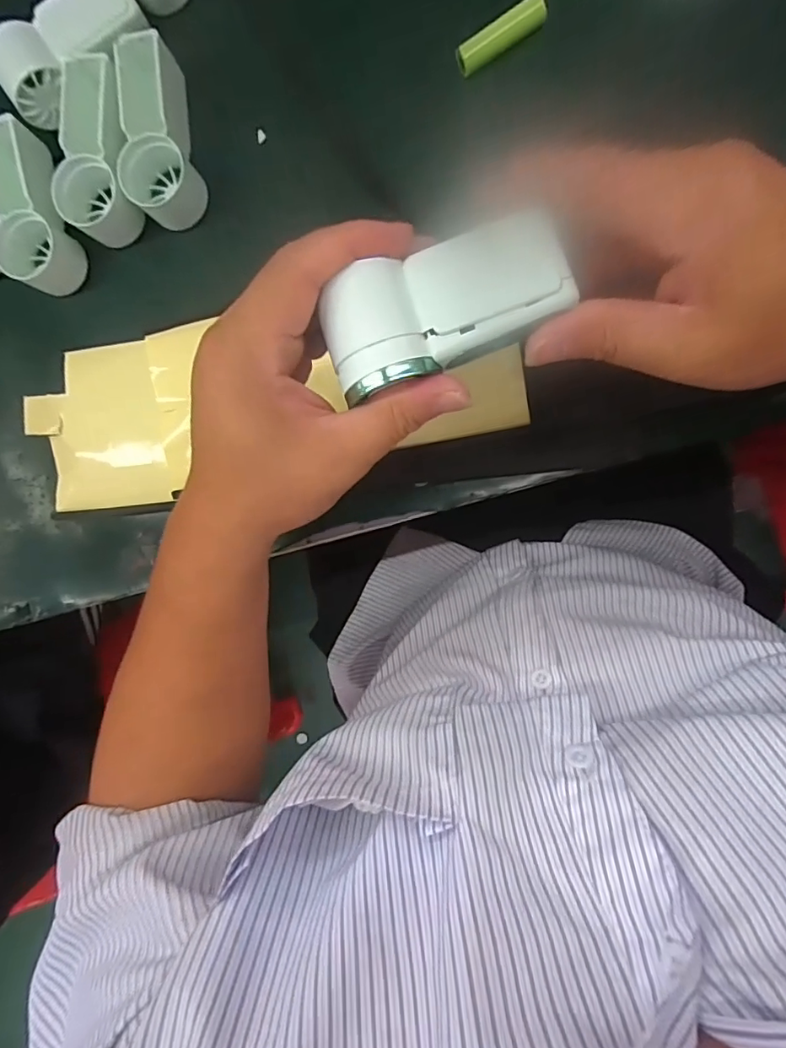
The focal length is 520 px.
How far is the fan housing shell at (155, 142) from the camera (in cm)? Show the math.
Edges: (133, 33), (173, 232)
True size ≈ 12.0 cm
Apparent size = √((173 − 133)² + (232 − 33)²) = 203 px
Distance from the camera = focal length × true size ÷ apparent size = 520 × 12.0 ÷ 203 = 30.7 cm
